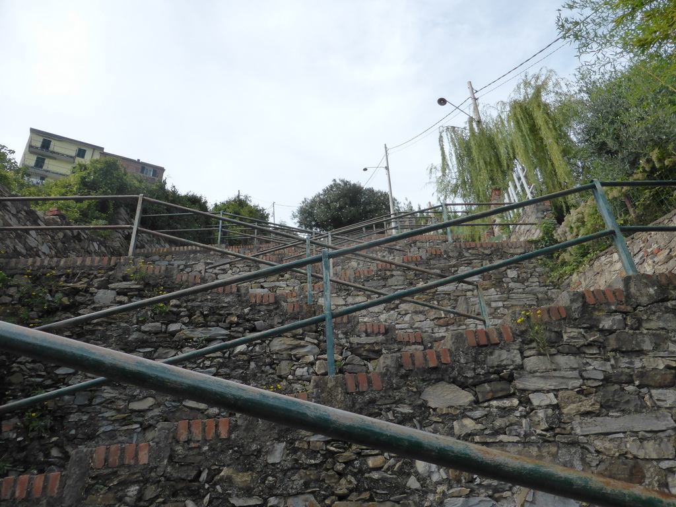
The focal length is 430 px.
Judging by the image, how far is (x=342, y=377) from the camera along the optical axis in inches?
93.0

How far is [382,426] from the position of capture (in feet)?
2.27

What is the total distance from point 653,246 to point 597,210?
2.93 feet

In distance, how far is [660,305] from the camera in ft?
8.46

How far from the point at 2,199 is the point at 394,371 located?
4441 millimetres

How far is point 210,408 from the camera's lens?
10.8 feet

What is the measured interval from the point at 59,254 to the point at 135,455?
4.85 meters

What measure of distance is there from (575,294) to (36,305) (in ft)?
14.5

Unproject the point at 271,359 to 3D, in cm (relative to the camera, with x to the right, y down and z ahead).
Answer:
(-56, 89, 360)

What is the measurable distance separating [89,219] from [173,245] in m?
2.26

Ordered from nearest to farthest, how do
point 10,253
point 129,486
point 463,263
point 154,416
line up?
point 129,486, point 154,416, point 10,253, point 463,263

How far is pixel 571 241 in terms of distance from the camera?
2.76 m

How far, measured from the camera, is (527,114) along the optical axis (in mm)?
8195

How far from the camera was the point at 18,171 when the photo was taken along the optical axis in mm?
10820

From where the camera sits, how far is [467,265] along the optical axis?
6.26 m

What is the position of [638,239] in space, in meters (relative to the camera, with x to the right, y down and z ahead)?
(3.20, -0.14, 4.56)

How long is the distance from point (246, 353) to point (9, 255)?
3.25 metres

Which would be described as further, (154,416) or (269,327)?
(269,327)

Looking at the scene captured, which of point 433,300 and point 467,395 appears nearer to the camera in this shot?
point 467,395

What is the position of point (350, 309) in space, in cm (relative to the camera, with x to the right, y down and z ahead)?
(7, 33, 253)

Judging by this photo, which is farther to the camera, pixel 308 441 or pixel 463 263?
pixel 463 263

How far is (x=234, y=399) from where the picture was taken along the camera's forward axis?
0.69 metres

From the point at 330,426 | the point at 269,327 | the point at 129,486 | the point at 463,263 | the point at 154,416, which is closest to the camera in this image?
the point at 330,426
